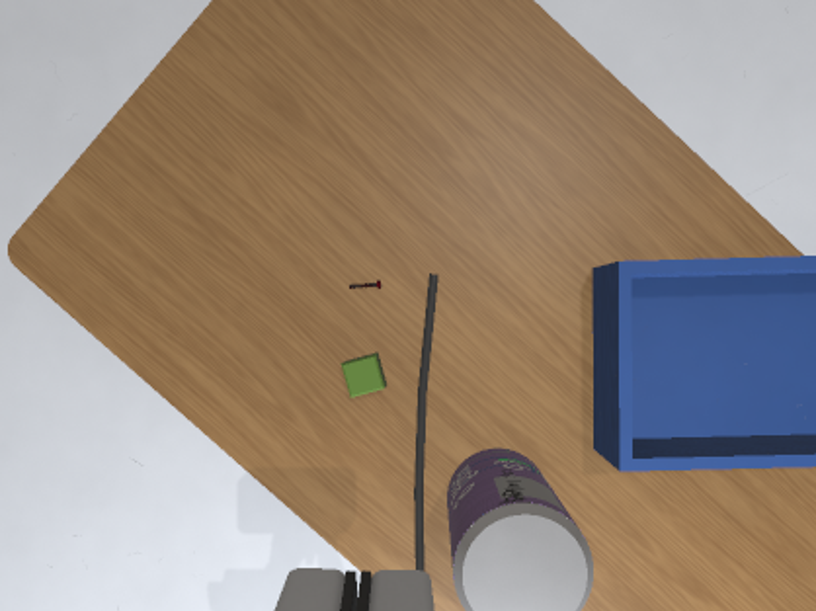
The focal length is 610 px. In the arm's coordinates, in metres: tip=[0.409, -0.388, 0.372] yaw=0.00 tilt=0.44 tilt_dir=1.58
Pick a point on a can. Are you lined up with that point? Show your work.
Can: at (514, 547)
Going straight down, the gripper lands at: (413, 379)
Gap right in the picture ≈ 0.051 m
Gap up in the picture ≈ -0.063 m
Picture right, in the arm's axes = (cos(yaw), sin(yaw)) = (cos(0.00), sin(0.00)) = (1.000, 0.000)
Picture up, in the arm's axes = (-sin(yaw), cos(yaw)) = (0.000, 1.000)
Move = gap right × picture right + gap up × picture up = 0.051 × (1.000, 0.000) + (-0.063) × (0.000, 1.000) = (0.051, -0.063) m
Goal = tip + move = (0.409, -0.388) + (0.051, -0.063) = (0.460, -0.451) m
Length of the move = √(0.051² + (-0.063)²) = 0.081 m
Lined up (within 0.02 m)? 0.081 ≥ 0.02, so no
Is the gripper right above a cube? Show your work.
Cube: at (364, 375)
Going straight down, the gripper lands at: (413, 379)
Gap right in the picture ≈ -0.030 m
Gap up in the picture ≈ 0.005 m
Picture right, in the arm's axes = (cos(yaw), sin(yaw)) = (cos(0.00), sin(0.00)) = (1.000, 0.000)
Picture up, in the arm's axes = (-sin(yaw), cos(yaw)) = (0.000, 1.000)
Move = gap right × picture right + gap up × picture up = -0.030 × (1.000, 0.000) + 0.005 × (0.000, 1.000) = (-0.030, 0.005) m
Goal = tip + move = (0.409, -0.388) + (-0.030, 0.005) = (0.379, -0.383) m
Length of the move = √((-0.030)² + 0.005²) = 0.030 m
Lined up (within 0.02 m)? 0.030 ≥ 0.02, so no
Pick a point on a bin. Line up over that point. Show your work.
Bin: at (774, 362)
Going straight down, the gripper lands at: (413, 379)
Gap right in the picture ≈ 0.232 m
Gap up in the picture ≈ 0.015 m
Picture right, in the arm's axes = (cos(yaw), sin(yaw)) = (cos(0.00), sin(0.00)) = (1.000, 0.000)
Picture up, in the arm's axes = (-sin(yaw), cos(yaw)) = (0.000, 1.000)
Move = gap right × picture right + gap up × picture up = 0.232 × (1.000, 0.000) + 0.015 × (0.000, 1.000) = (0.232, 0.015) m
Goal = tip + move = (0.409, -0.388) + (0.232, 0.015) = (0.641, -0.373) m
Length of the move = √(0.232² + 0.015²) = 0.232 m
Lined up before moving (within 0.02 m)? 0.232 ≥ 0.02, so no
